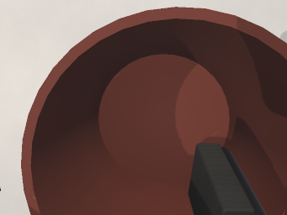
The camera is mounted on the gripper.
3D dist pixel (113, 198) to the mug @ (156, 123) (millimeters) = 58
farther from camera (pixel (285, 75) vs the mug @ (156, 123)) = mug @ (156, 123)
pixel (51, 24) distance from viewpoint (millimeters) = 175
depth reading for pixel (98, 8) (millimeters) = 173
depth to pixel (224, 54) (millimeters) = 107
